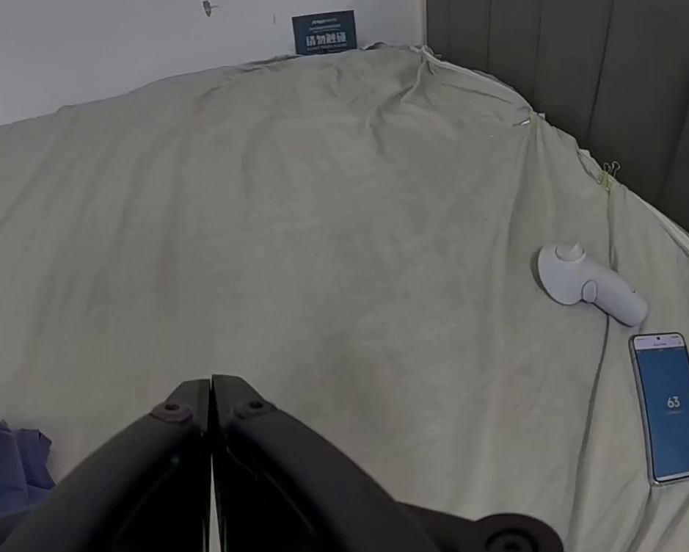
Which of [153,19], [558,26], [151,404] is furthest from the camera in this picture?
[153,19]

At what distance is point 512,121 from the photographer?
0.644 metres

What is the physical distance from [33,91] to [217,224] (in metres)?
0.911

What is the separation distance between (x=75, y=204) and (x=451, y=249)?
52.5cm

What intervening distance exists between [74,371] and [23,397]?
0.060 m

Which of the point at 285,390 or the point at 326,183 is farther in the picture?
the point at 326,183

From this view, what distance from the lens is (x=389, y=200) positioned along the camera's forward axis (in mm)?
528

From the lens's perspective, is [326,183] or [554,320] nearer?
[554,320]

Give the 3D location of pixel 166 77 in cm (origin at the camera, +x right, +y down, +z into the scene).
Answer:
(-46.8, -54.1, 97.1)

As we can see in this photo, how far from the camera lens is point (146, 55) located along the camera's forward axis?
910mm

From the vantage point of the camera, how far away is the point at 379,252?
1.520 ft

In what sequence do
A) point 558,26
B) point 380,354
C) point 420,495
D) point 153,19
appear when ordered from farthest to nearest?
point 153,19 → point 558,26 → point 380,354 → point 420,495

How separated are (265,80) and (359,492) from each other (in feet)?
3.066

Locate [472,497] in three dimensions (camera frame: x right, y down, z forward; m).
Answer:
(0.105, 0.167, 0.290)

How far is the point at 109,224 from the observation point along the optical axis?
0.493 metres

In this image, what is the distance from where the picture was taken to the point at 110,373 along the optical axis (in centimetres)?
34.4

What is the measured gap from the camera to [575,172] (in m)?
0.523

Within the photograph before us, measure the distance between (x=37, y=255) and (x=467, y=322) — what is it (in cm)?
51.8

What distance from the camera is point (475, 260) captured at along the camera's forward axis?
0.451 metres

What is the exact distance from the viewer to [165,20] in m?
0.863

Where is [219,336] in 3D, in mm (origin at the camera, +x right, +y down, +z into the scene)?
(-116, 60, 385)

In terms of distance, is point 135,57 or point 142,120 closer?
point 142,120

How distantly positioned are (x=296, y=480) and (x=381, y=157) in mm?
568
